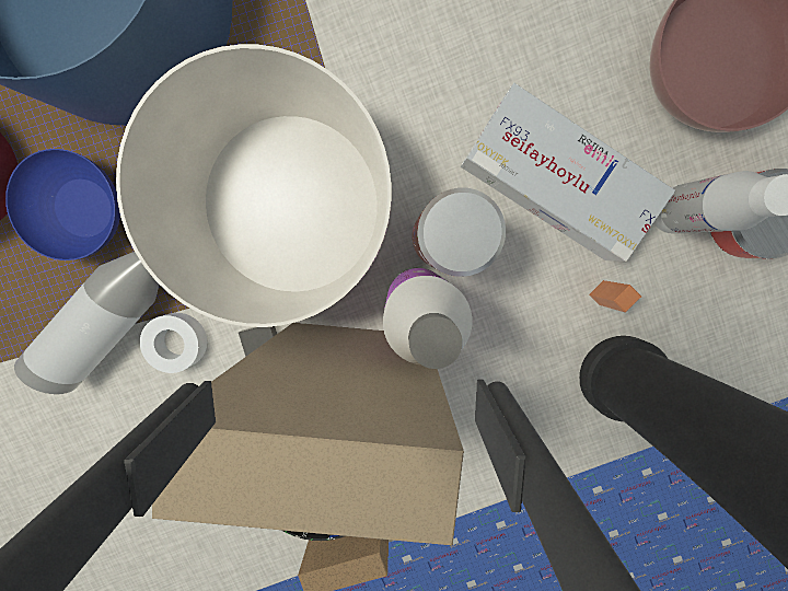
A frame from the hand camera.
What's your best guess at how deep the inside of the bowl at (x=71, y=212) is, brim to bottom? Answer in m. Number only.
0.027
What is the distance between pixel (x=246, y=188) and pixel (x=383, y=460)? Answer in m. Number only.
0.324
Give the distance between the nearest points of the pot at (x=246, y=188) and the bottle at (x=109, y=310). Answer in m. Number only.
0.022
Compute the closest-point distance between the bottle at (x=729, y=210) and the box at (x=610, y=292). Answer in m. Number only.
0.076
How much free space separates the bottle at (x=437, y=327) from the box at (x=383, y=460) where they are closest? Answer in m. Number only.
0.007
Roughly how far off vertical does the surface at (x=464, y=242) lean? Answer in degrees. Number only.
90
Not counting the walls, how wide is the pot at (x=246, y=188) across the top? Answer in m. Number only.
0.205
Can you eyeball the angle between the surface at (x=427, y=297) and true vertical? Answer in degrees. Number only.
25
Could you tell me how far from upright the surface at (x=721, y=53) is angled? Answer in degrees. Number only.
90
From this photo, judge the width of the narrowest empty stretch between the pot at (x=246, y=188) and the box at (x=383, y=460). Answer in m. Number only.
0.018
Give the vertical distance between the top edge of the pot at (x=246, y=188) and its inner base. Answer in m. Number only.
0.106
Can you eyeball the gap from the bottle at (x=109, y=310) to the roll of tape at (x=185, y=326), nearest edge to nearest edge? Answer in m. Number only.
0.009
